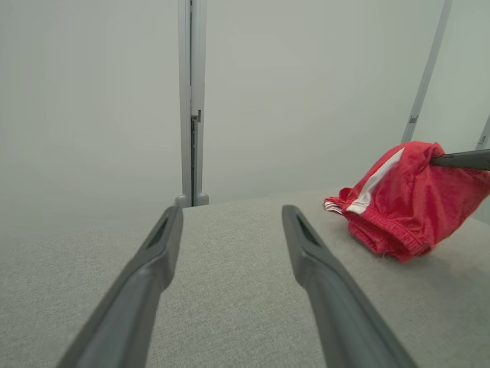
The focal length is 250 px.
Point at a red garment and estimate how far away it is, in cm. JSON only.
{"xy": [407, 206], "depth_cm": 32.7}
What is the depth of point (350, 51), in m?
0.846
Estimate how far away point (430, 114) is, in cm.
111.9
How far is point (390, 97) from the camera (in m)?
1.017
